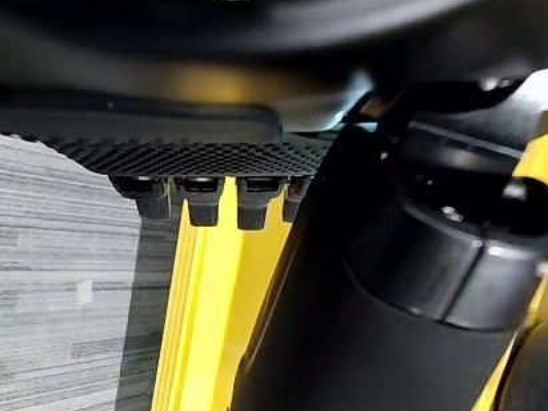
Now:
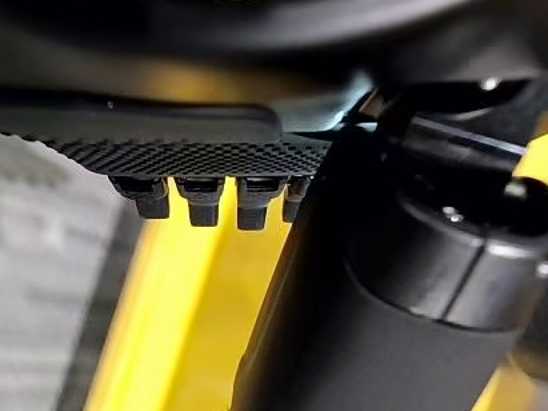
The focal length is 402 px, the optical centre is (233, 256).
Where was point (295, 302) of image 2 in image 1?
on the gripper
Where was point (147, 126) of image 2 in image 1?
on the gripper
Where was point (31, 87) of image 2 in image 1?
on the gripper
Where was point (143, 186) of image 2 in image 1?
on the gripper
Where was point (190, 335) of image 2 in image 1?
[226, 374]
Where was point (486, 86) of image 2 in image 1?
on the gripper
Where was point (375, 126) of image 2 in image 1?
on the gripper
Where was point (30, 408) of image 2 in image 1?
out of view
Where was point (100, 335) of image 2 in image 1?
[142, 369]
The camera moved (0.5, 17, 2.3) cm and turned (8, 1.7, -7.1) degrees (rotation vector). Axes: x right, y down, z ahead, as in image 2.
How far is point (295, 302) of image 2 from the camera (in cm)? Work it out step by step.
Same point in image 1: it moves with the camera, so can't triangulate
Estimated depth ≈ 7.6 cm
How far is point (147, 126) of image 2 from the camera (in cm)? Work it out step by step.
Same point in image 1: it moves with the camera, so can't triangulate
Estimated depth ≈ 6.9 cm
